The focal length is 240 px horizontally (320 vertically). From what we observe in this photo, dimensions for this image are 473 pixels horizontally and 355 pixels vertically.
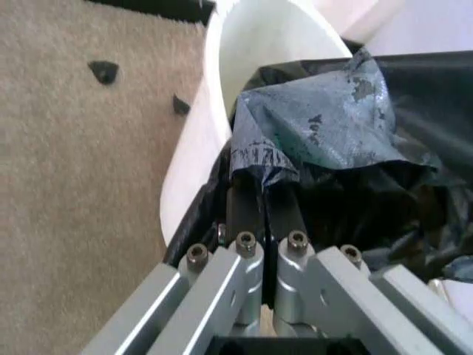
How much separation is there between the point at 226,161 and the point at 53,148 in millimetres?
344

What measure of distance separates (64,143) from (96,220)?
104 millimetres

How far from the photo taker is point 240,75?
0.335 m

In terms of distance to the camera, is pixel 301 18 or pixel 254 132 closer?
pixel 254 132

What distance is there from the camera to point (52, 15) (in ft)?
1.327

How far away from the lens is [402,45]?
31.83 inches

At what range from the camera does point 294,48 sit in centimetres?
32.8

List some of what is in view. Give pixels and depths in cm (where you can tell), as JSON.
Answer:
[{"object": "bin wall", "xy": [222, 88]}, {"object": "bag", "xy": [333, 111], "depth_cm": 13.7}]

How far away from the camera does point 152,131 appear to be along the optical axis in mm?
443

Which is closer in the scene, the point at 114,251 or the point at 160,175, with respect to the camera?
the point at 114,251

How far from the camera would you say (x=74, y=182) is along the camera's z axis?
1.161 ft

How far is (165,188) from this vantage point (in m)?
0.374

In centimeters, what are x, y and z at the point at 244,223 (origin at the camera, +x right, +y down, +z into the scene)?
(0.4, 1.4, 10.4)

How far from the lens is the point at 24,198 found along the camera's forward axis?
1.044 ft

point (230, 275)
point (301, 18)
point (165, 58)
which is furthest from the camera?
point (165, 58)

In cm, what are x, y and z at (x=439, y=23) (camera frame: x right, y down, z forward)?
(62.3, -35.9, 72.4)

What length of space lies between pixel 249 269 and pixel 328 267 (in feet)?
0.091

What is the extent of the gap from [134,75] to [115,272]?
275 millimetres
